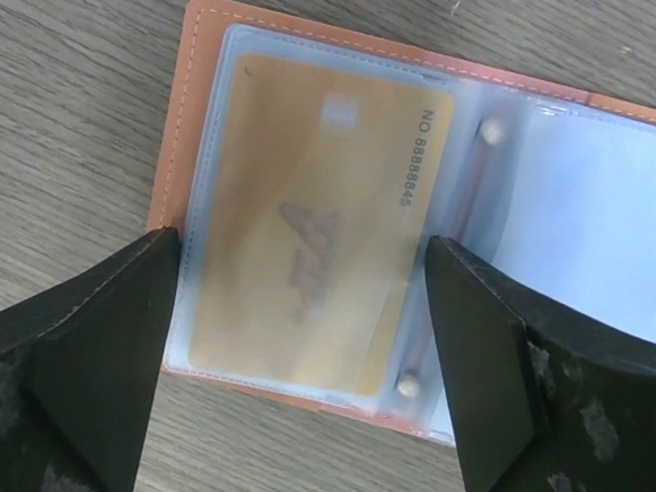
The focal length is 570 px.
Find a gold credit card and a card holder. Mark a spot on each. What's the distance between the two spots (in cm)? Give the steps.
Gold credit card: at (334, 133), depth ~ 14.0 cm
Card holder: at (372, 144), depth ~ 14.1 cm
Difference in the image plane ~ 1.0 cm
Depth difference = 14.1 - 14.0 = 0.1 cm
Distance = sqrt(difference in the image plane**2 + depth difference**2) = sqrt(1.0**2 + 0.1**2) = 1.0 cm
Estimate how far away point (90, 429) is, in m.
0.09
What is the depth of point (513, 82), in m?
0.14
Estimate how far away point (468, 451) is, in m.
0.11
